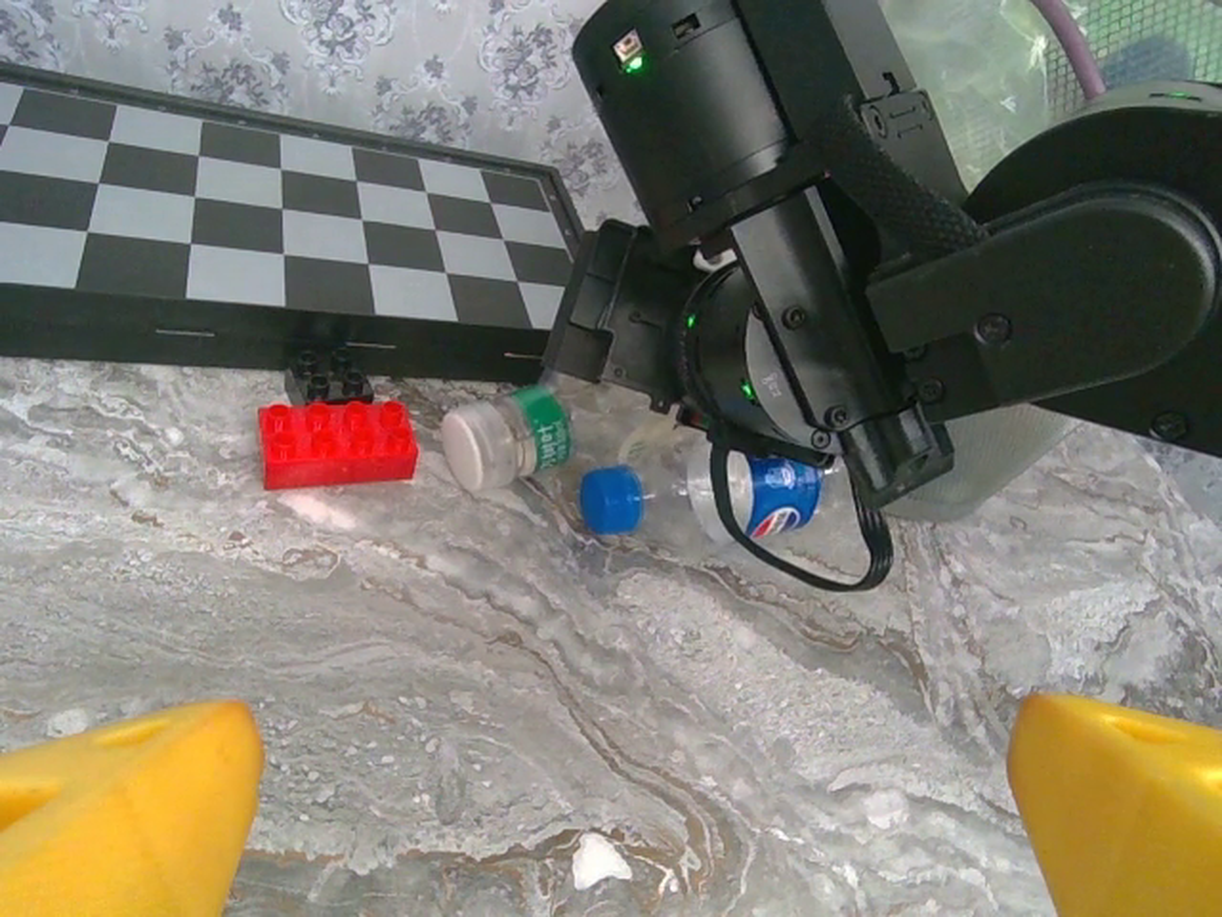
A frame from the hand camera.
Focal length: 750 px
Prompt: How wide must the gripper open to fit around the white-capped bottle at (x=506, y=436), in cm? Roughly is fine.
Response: 4 cm

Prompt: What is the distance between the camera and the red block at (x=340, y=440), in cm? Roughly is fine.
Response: 33 cm

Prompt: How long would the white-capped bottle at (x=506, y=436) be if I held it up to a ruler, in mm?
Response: 59 mm

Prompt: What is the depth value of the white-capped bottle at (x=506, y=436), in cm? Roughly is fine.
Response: 34 cm

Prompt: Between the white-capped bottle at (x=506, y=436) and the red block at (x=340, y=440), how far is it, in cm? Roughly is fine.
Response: 7 cm

